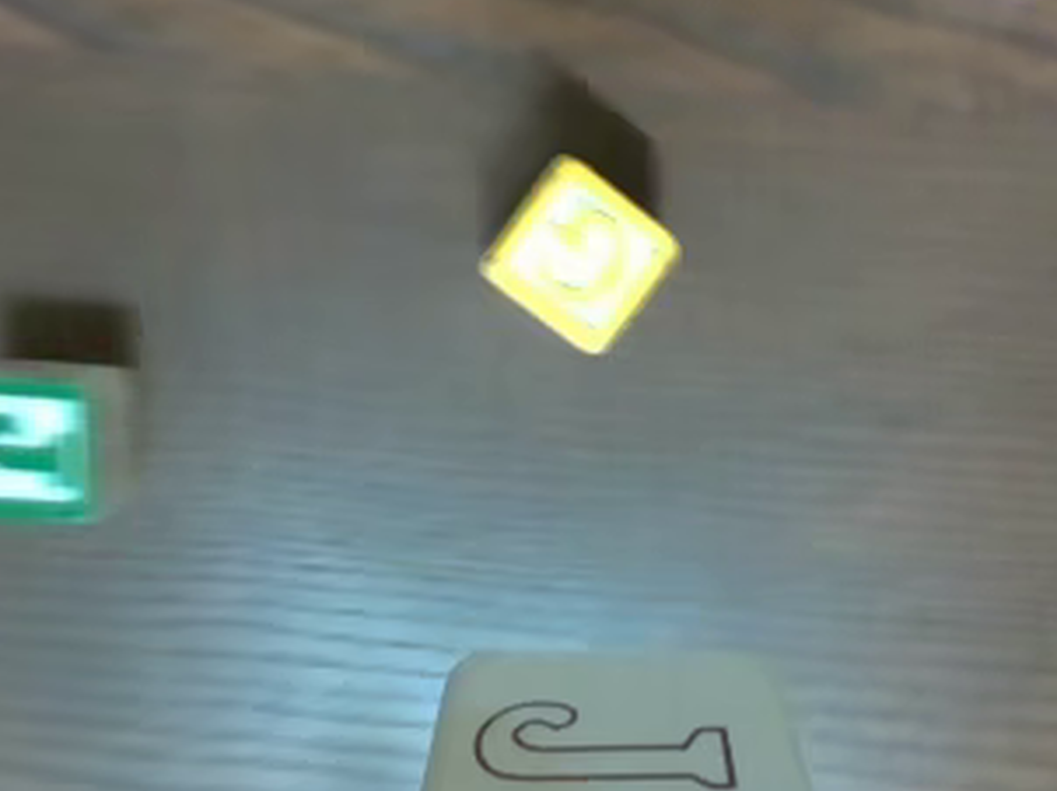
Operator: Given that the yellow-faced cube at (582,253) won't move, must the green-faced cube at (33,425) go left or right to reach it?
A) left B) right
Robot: B)
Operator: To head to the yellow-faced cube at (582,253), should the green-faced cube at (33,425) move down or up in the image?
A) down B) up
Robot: B)
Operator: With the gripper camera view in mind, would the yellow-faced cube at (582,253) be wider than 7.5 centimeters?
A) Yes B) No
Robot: B)
